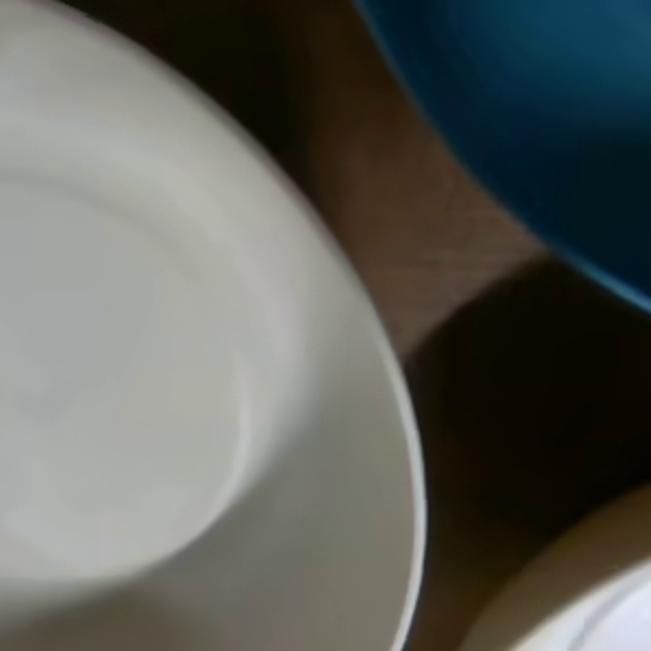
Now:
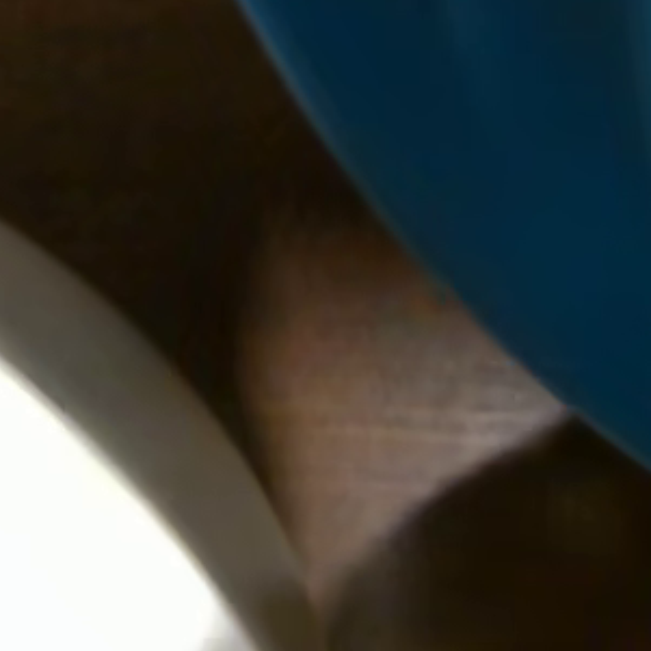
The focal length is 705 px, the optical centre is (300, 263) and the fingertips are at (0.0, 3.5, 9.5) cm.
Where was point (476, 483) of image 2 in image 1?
[482, 306]
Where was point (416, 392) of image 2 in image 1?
[442, 239]
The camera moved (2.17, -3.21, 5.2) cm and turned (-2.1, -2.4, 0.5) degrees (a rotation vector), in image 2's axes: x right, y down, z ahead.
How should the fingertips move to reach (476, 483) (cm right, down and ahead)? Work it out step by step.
In image 1: (482, 306)
Lens distortion: small
With the camera's turn undone = (482, 306) rotated by (2.1, 2.4, -0.5) degrees = (514, 279)
Disparity in y = 279 - 483 = -204 px
Pixels from centre = 279 - 263 = 16 px
Depth = (focal length * move down - pixels from centre * move ahead) / disparity = (705 * (-3.21) - 16 * 5.2) / (-204) = (-2263.05 - 83.2) / (-204) = -2346.25 / (-204) = 11.5 cm
Right of the camera = (x - centre x) * depth / focal length = (476 - 300) * 11.5 / 705 = 2.9 cm
Down from the camera = (y - centre y) * depth / focal length = (483 - 263) * 11.5 / 705 = 3.6 cm
Offset = (right, down, depth) - fingertips = (2.9, 3.6, 11.5) - (0.0, 3.5, 9.5) = (2.9, 0.1, 2.0) cm
Between the fingers? no
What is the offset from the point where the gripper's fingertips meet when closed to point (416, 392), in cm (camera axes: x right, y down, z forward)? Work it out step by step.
In image 1: (442, 239)
Lens distortion: small
With the camera's turn undone = (442, 239) rotated by (2.1, 2.4, -0.5) degrees = (473, 211)
Disparity in y = 211 - 392 = -181 px
Pixels from centre = 211 - 263 = -52 px
Depth = (focal length * move down - pixels from centre * move ahead) / disparity = (705 * (-3.21) - (-52) * 5.2) / (-181) = (-2263.05 - (-270.4)) / (-181) = -1992.65 / (-181) = 11.0 cm
Right of the camera = (x - centre x) * depth / focal length = (416 - 300) * 11.0 / 705 = 1.8 cm
Down from the camera = (y - centre y) * depth / focal length = (392 - 263) * 11.0 / 705 = 2.0 cm
Offset = (right, down, depth) - fingertips = (1.8, 2.0, 11.0) - (0.0, 3.5, 9.5) = (1.8, -1.5, 1.5) cm
Between the fingers? no
